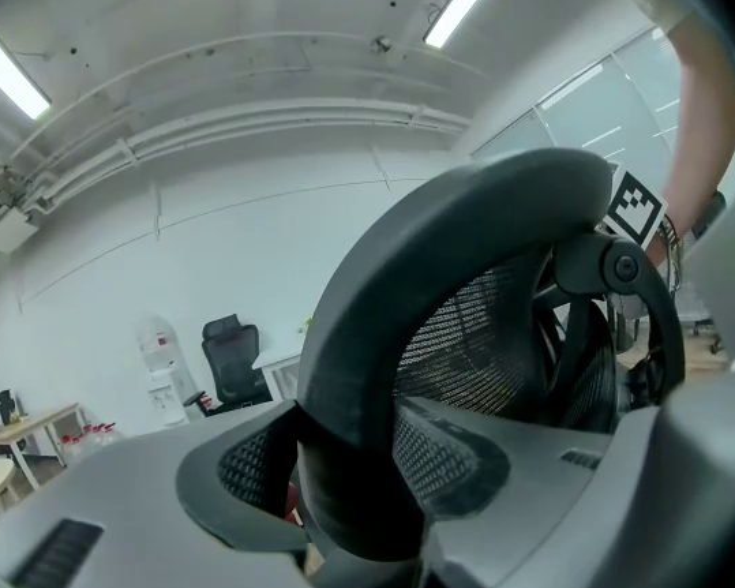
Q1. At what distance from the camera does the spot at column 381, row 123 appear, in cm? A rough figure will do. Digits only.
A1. 222

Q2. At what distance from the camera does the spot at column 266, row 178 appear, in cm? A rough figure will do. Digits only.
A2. 200

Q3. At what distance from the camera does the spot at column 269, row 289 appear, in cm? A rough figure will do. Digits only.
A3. 186

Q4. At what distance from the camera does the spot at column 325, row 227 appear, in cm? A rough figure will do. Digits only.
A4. 216

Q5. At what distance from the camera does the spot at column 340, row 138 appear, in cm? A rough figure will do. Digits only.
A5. 243

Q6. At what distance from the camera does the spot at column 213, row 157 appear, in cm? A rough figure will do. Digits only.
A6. 178

